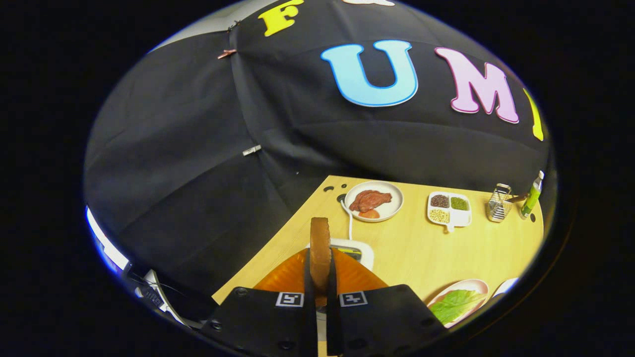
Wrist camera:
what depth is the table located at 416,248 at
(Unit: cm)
34.7 centimetres
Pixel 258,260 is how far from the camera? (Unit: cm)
44.3 centimetres
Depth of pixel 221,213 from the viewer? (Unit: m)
0.631 metres
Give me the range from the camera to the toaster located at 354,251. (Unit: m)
0.232 metres
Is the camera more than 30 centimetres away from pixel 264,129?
yes
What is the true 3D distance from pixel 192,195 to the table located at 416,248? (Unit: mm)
818 millimetres
